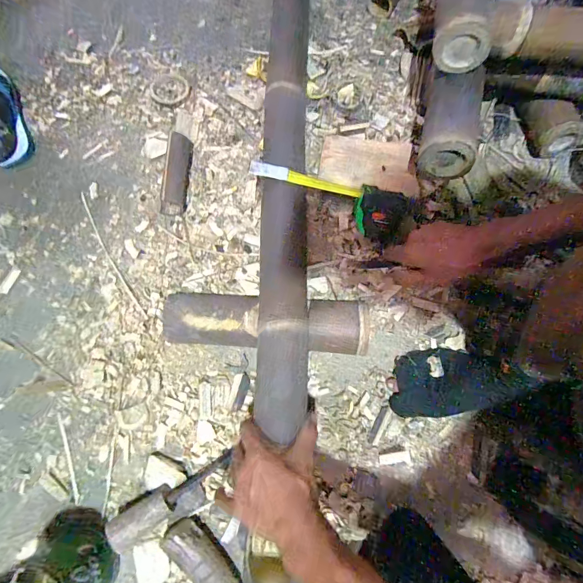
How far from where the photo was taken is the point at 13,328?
0.567m

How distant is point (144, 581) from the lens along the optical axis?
0.485 meters

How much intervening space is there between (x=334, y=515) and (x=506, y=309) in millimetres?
401

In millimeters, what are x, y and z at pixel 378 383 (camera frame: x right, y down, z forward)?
(136, 144, 552)

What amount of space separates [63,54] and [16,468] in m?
0.758

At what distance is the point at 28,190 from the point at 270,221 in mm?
443

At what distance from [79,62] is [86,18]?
115 mm

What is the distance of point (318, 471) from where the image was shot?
521 mm

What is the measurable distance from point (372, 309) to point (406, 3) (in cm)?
65.0

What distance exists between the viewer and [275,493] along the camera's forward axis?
37.7 centimetres

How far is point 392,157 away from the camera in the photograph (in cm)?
60.1

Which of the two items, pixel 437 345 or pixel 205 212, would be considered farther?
pixel 205 212

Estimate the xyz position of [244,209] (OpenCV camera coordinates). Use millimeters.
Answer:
(-81, -143, 618)

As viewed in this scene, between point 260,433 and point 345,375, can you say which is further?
point 345,375

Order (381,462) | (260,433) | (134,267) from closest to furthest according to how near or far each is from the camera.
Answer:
(260,433) → (381,462) → (134,267)

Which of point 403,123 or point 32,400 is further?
point 403,123

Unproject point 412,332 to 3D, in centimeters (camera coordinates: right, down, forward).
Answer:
(19.6, 6.6, 57.4)

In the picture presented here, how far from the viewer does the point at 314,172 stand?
65.0cm

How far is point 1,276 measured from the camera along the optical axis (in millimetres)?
590

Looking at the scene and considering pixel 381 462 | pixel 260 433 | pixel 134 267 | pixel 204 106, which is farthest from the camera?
pixel 204 106

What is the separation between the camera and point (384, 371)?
0.559 meters

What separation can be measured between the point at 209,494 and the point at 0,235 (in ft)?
1.816

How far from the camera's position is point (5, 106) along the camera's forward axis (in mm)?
648
